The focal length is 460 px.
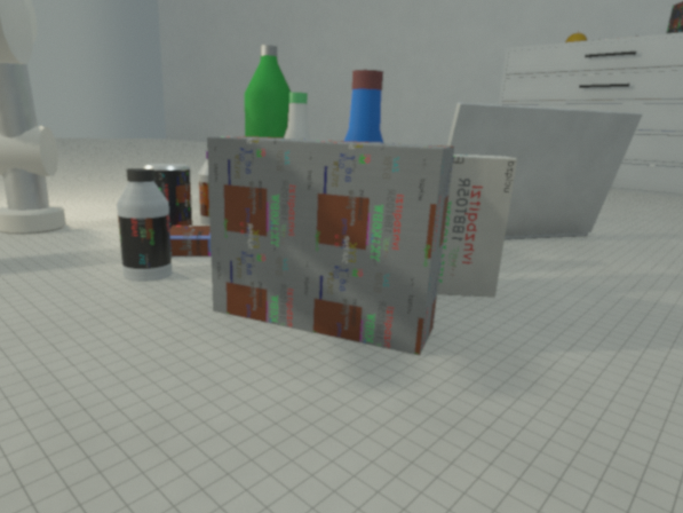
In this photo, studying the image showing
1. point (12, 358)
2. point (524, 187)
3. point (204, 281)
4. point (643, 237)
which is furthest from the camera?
point (643, 237)

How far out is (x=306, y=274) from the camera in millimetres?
405

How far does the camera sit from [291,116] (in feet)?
2.522

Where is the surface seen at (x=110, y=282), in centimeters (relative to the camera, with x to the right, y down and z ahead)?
(-26.5, 2.9, 51.8)

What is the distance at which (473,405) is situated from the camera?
1.045 ft

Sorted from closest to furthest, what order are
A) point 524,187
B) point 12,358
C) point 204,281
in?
point 12,358 < point 204,281 < point 524,187

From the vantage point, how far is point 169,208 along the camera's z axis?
740 mm

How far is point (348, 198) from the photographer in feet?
1.231

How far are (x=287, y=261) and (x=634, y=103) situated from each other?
1696mm

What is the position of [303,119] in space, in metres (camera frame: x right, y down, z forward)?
(-0.063, -0.225, 0.770)

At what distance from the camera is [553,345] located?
0.421 metres

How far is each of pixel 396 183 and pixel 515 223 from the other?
534 millimetres

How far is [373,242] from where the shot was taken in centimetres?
37.6

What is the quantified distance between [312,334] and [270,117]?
1.704ft

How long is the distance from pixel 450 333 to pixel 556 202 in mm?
512

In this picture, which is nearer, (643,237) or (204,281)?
(204,281)

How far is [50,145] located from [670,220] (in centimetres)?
130.2

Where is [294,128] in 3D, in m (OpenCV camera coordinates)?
(-0.078, -0.210, 0.769)

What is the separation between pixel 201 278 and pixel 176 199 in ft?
0.820

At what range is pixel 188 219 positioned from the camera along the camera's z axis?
768 mm

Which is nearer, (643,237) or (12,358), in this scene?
(12,358)

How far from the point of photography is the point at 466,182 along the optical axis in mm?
502

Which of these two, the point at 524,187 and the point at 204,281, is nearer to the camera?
the point at 204,281
